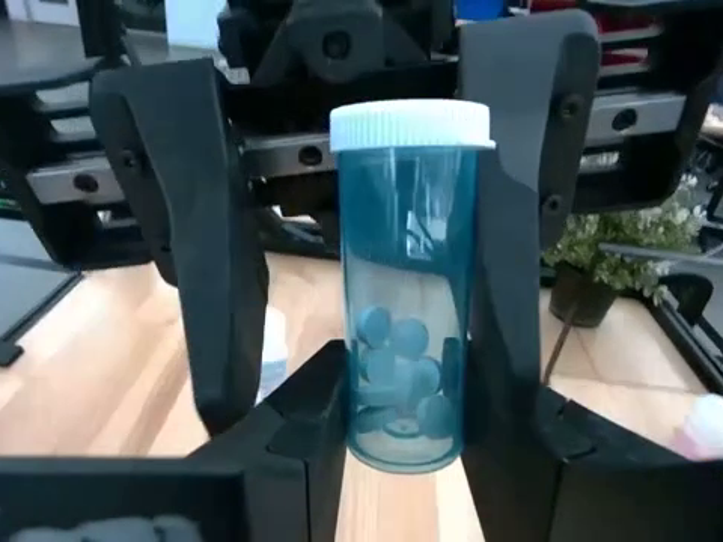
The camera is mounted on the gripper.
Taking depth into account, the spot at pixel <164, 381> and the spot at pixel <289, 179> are 38.7 cm apart.
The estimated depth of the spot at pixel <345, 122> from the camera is 8.4 cm.
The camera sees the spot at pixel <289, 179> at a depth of 12.9 cm.
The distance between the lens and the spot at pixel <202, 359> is 7.9 cm.
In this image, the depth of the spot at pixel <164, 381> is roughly 45.3 cm.
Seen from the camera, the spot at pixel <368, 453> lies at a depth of 8.9 cm.
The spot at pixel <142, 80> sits 10.1 cm from the camera.
